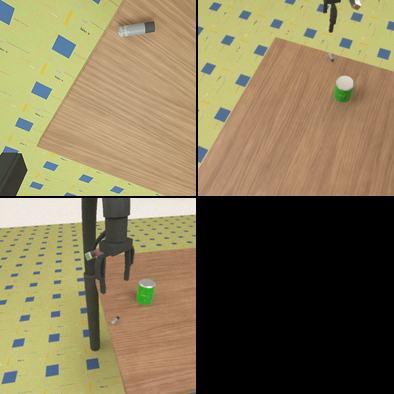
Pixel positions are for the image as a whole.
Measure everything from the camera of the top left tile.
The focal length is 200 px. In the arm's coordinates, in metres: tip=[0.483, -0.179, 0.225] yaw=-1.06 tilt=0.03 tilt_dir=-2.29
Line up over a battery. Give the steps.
Battery: at (136, 29)
Going straight down, the gripper lands at: (113, 42)
Offset right in the picture: about 0.032 m
Offset up in the picture: about 0.024 m
Picture right, in the arm's axes = (cos(yaw), sin(yaw)) = (cos(-1.06), sin(-1.06)) = (0.489, -0.872)
Picture up, in the arm's axes = (-sin(yaw), cos(yaw)) = (0.872, 0.489)
Move = offset right * picture right + offset up * picture up = 0.032 * (0.489, -0.872) + 0.024 * (0.872, 0.489) = (0.037, -0.016) m
New position = tip + move = (0.483, -0.179) + (0.037, -0.016) = (0.520, -0.195) m
Distance to move = sqrt(0.037^2 + (-0.016)^2) = 0.040 m
Lined up before the move (within 0.02 m)? 0.040 >= 0.02, so no
